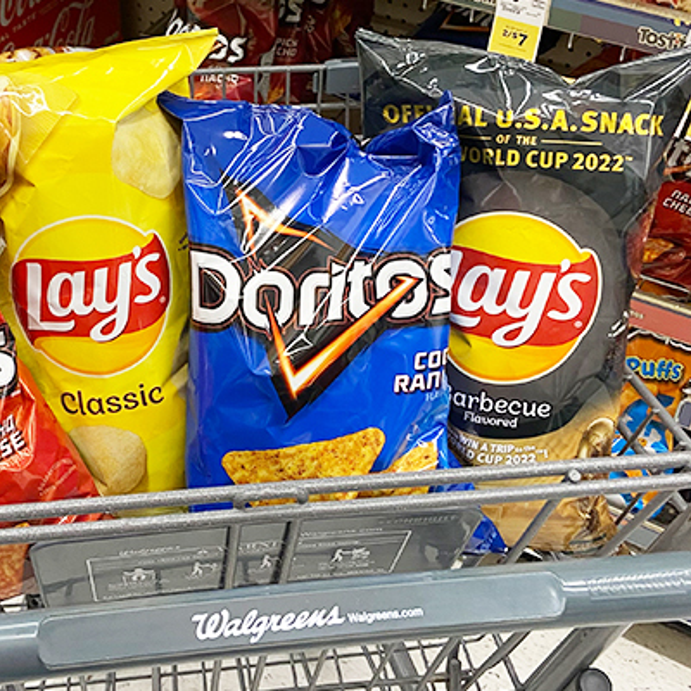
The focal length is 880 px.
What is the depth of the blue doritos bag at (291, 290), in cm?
80.0
